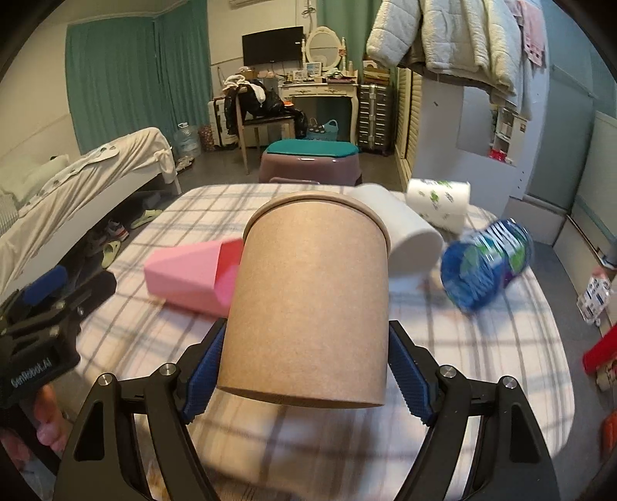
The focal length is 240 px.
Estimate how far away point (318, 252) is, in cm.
9.8
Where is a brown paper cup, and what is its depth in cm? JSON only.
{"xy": [307, 333], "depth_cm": 7.9}
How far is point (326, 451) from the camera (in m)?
0.114
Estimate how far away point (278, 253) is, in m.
0.101
